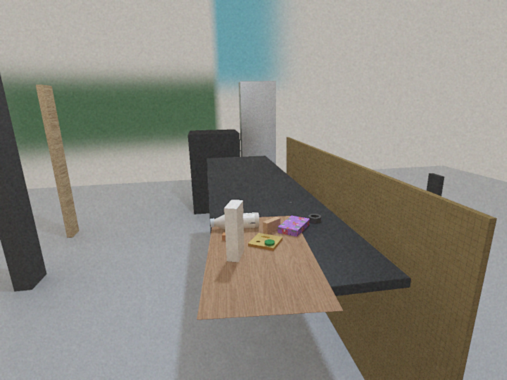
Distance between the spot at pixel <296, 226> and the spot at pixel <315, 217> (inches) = 5
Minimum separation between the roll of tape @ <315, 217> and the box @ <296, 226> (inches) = 1
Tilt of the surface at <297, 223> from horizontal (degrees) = 1
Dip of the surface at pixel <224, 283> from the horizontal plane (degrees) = 0
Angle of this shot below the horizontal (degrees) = 16
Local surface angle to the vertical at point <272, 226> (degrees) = 1
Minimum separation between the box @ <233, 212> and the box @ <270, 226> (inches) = 5
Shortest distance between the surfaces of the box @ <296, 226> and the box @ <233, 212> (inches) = 7
